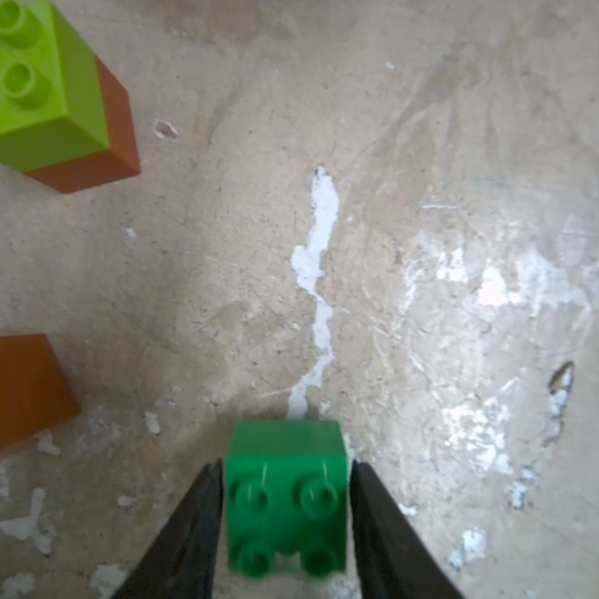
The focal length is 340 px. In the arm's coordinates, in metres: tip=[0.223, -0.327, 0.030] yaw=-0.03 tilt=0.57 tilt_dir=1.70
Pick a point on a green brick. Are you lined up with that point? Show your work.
Green brick: at (286, 497)
Spot straight below the gripper: (290, 483)
Gap right in the image ≈ 0.000 m
Gap up in the image ≈ 0.002 m
Image right, in the arm's axes = (cos(yaw), sin(yaw)) = (cos(-0.03), sin(-0.03)) = (1.000, -0.030)
Image up, in the arm's axes = (-sin(yaw), cos(yaw)) = (0.030, 1.000)
Move = gap right × image right + gap up × image up = 0.000 × (1.000, -0.030) + 0.002 × (0.030, 1.000) = (0.000, 0.002) m
Target = tip + move = (0.223, -0.327) + (0.000, 0.002) = (0.223, -0.325) m
Length of the move = √(0.000² + 0.002²) = 0.002 m
Lined up (within 0.02 m)? 0.002 < 0.02, so yes
